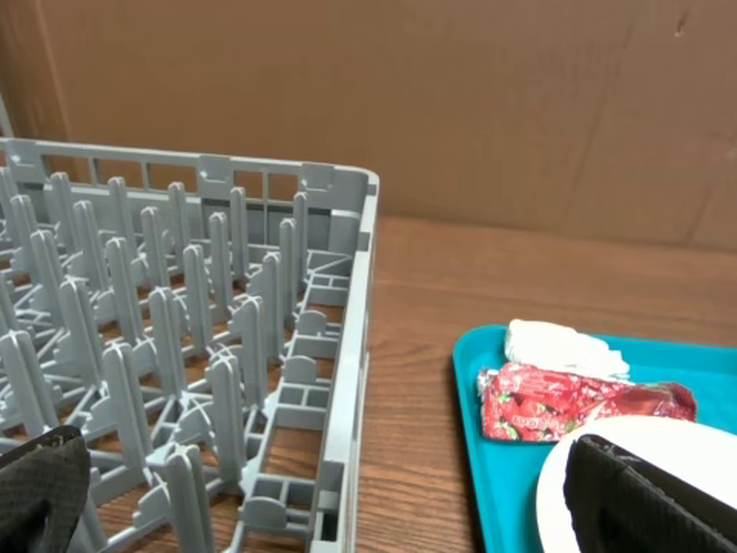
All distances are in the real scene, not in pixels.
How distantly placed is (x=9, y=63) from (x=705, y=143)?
31.31 inches

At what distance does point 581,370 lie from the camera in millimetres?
367

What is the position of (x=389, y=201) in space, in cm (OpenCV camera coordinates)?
(2.4, -9.1, 61.9)

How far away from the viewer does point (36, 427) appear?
0.753 ft

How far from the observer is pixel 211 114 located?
22.82 inches

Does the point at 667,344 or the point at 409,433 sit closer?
the point at 409,433

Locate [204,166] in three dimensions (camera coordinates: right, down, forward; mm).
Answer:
(-143, -96, 426)

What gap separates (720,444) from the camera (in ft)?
1.013

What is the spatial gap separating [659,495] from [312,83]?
1.794 feet

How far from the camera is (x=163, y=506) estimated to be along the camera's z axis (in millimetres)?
247

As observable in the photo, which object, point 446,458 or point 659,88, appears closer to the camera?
point 446,458

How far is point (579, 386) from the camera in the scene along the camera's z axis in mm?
343

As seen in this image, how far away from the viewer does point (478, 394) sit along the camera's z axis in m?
0.351

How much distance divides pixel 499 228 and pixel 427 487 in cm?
40.0

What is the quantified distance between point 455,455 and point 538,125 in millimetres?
390

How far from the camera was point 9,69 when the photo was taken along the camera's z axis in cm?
56.5

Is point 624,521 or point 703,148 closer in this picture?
point 624,521

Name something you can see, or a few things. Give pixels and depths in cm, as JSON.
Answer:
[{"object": "plain cardboard wall", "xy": [453, 106], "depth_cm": 55.3}]
